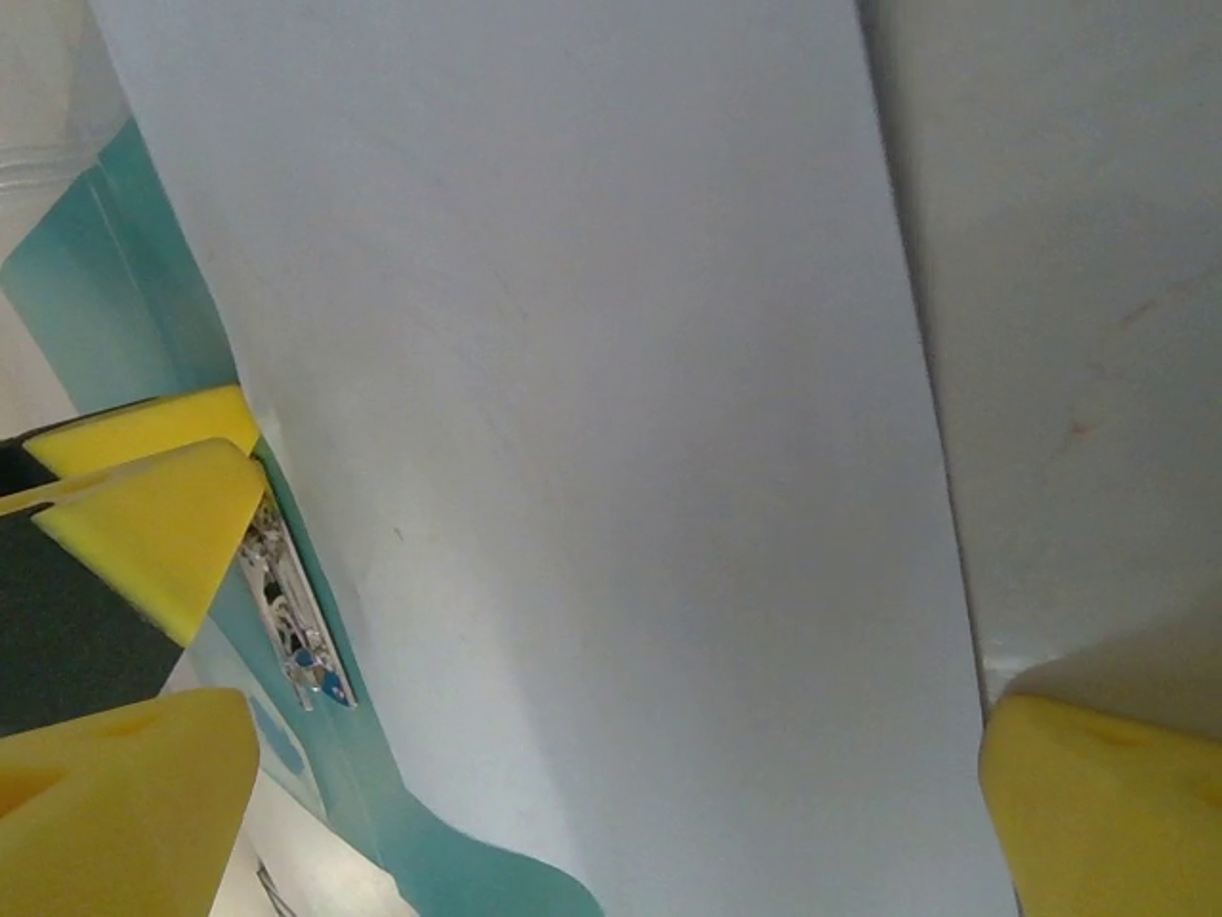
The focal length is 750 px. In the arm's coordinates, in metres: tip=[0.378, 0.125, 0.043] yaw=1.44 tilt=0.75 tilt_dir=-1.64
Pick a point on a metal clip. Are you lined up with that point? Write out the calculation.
Metal clip: at (270, 558)
Where the gripper would land if lowered vertically: (755, 609)
Gap right in the image ≈ -0.191 m
Gap up in the image ≈ -0.086 m (measured parallel to the ground, though from here the point appears above the landing spot)
Image right, in the arm's axes = (cos(yaw), sin(yaw)) = (cos(1.44), sin(1.44)) = (0.130, 0.991)
Image up, in the arm's axes = (-sin(yaw), cos(yaw)) = (-0.991, 0.130)
Move = gap right · image right + gap up · image up = -0.191 · (0.130, 0.991) + (-0.086) · (-0.991, 0.130) = (0.060, -0.200) m
Target = tip + move = (0.378, 0.125) + (0.060, -0.200) = (0.438, -0.075) m
Length of the move = √(0.060² + (-0.200)²) = 0.209 m
Lined up (within 0.02 m)? 0.209 ≥ 0.02, so no
